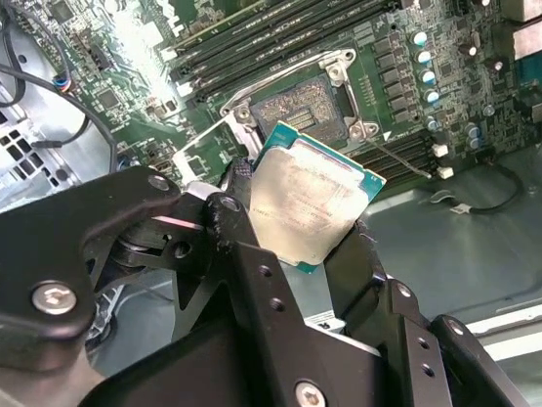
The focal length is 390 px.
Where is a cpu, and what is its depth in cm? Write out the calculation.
Location: (307, 201)
Endpoints: (252, 173), (350, 229)
Size in pixels = √((350 - 252)² + (229 - 173)²) = 113 px
Real size ≈ 4.3 cm
Distance = focal length · real size / size in pixels = 390 · 4.3 / 113 = 14.8 cm
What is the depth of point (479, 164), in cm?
30.4
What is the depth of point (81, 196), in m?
0.085
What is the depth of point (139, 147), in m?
0.302
